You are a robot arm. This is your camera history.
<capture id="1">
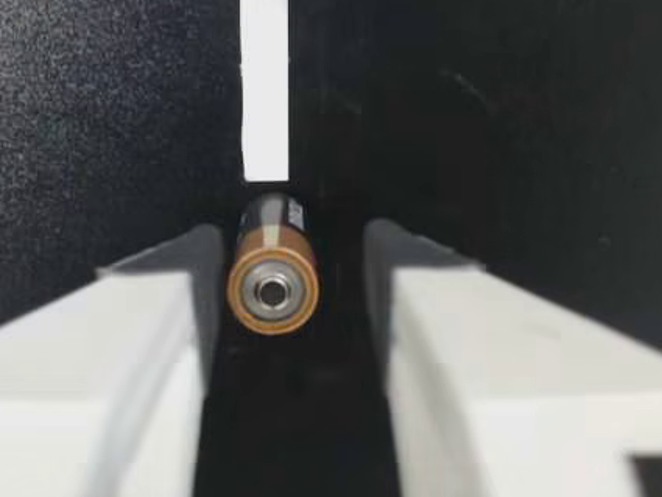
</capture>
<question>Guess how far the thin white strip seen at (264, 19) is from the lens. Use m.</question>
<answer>0.189 m</answer>
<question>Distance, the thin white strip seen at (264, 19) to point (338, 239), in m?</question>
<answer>0.046 m</answer>
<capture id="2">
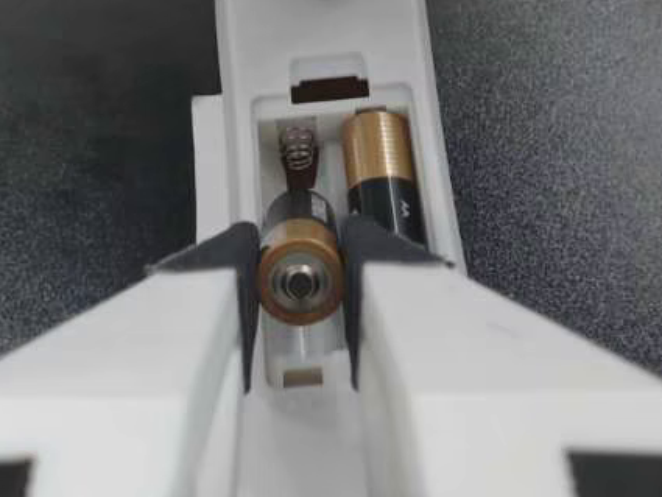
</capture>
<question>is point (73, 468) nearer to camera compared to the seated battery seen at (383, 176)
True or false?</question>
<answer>true</answer>
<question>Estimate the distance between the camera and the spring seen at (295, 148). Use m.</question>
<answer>0.203 m</answer>
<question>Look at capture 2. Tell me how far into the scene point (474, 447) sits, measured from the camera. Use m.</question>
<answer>0.063 m</answer>
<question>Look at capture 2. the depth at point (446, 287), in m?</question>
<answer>0.096 m</answer>
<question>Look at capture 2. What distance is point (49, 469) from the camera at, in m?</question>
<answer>0.061 m</answer>
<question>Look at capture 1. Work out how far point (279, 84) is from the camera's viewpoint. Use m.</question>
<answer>0.192 m</answer>
